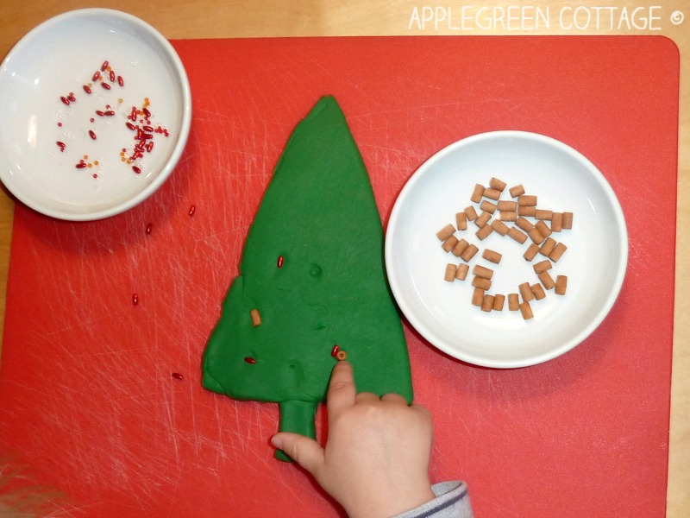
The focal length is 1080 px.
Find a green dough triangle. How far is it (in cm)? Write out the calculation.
Position in the image: (310, 283)
Opposite edges: (292, 431), (334, 99)
Span in the image = √((334 − 292)² + (431 − 99)²) = 335 px
True span ≈ 17.6 cm
Depth = focal length × true span / span in the image = 1080 × 17.6 / 335 = 56.7 cm
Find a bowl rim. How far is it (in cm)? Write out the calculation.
Position in the image: (532, 357)
Opposite edges: (385, 271), (627, 231)
Span in the image = √((627 − 385)² + (271 − 231)²) = 245 px
True span ≈ 12.4 cm
Depth = focal length × true span / span in the image = 1080 × 12.4 / 245 = 54.7 cm
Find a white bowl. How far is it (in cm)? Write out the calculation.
Position in the image: (453, 299)
Opposite edges: (391, 285), (622, 216)
Span in the image = √((622 − 391)² + (285 − 216)²) = 241 px
True span ≈ 12.6 cm
Depth = focal length × true span / span in the image = 1080 × 12.6 / 241 = 56.5 cm
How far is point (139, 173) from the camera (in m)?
0.576
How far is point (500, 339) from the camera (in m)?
0.564
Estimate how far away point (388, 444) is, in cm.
53.9
